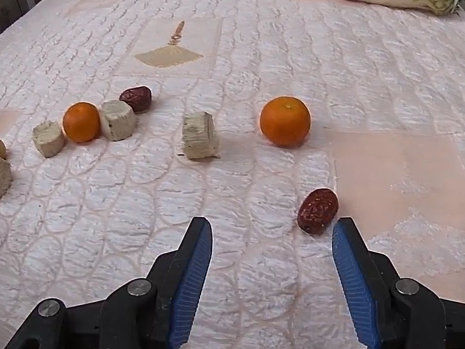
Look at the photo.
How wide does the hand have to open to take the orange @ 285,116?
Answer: Approx. 0.034 metres.
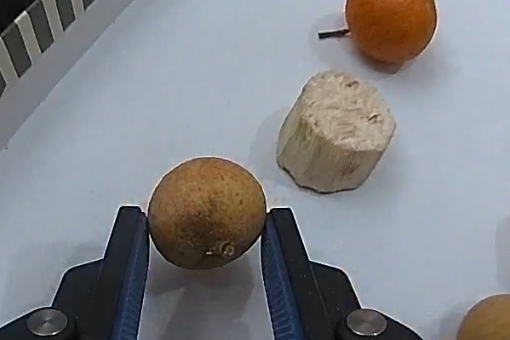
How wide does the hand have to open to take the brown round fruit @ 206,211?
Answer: Approx. 0.026 metres.
